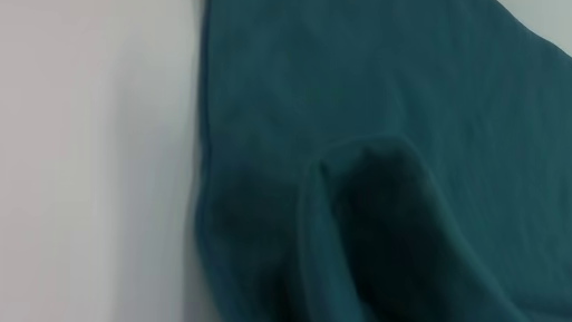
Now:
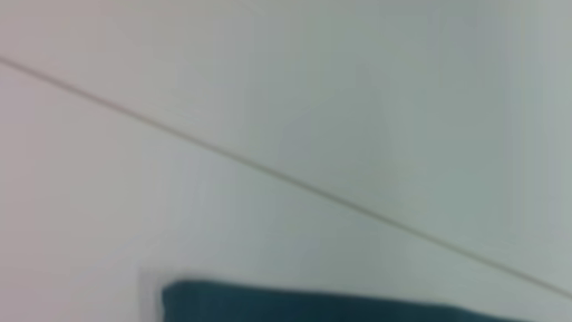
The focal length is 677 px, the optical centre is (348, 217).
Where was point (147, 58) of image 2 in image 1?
out of view
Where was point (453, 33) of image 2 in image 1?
out of view
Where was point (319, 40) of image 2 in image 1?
out of view
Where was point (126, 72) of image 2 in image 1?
out of view
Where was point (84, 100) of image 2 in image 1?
out of view
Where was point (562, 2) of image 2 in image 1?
out of view
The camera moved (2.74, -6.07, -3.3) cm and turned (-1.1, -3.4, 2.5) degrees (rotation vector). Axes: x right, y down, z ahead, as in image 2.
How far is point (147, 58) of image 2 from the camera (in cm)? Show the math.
In image 1: out of view, so can't triangulate
Depth by eye ≈ 34.4 cm
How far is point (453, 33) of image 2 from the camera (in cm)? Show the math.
In image 1: out of view, so can't triangulate
Depth by eye ≈ 54.7 cm
